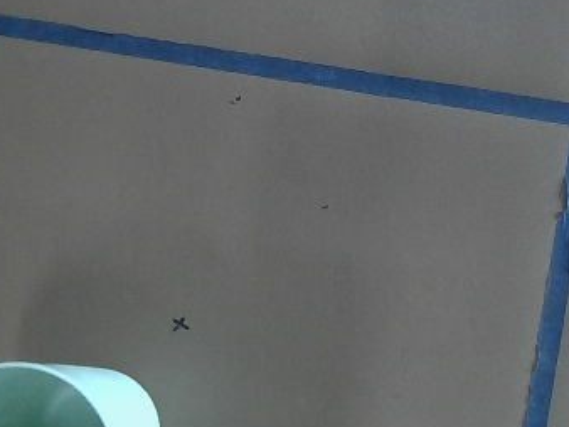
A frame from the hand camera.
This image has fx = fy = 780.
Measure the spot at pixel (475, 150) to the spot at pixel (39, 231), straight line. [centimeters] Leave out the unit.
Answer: 20.4
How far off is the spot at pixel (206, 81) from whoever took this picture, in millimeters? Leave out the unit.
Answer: 369
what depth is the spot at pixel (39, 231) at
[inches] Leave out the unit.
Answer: 14.7
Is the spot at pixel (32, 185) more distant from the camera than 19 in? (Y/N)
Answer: N
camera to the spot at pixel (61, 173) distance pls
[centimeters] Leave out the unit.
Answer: 37.4
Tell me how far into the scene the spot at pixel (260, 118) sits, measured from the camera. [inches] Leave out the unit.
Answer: 14.3
